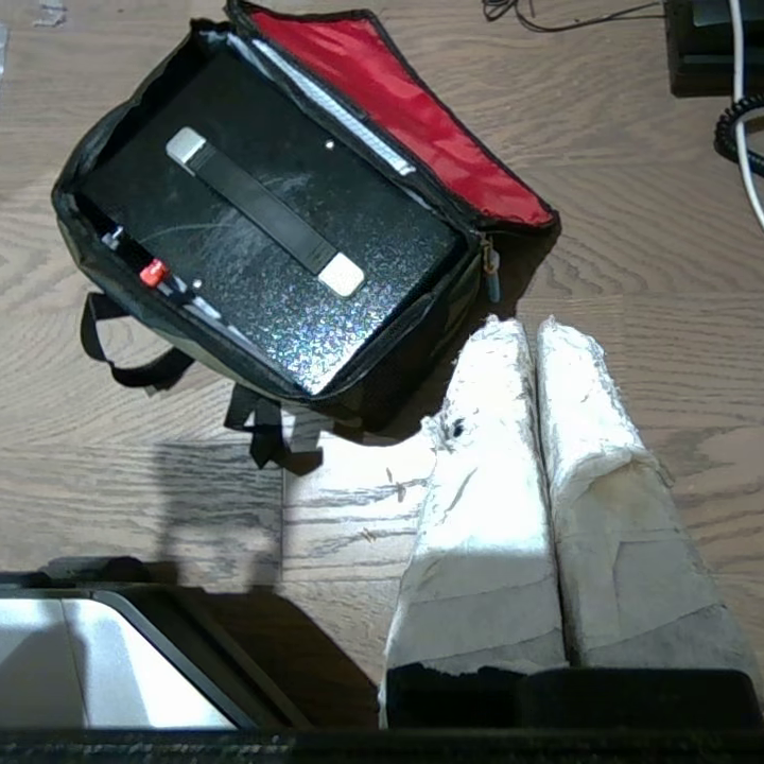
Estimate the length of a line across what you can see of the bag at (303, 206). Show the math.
Actual size ≈ 42.7 cm
Endpoints: (133, 386), (423, 81)
Size in pixels = √((423 - 133)² + (386 - 81)²) = 421 px
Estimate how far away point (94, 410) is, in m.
0.668
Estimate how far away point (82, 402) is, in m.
0.669
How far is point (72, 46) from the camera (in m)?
0.739
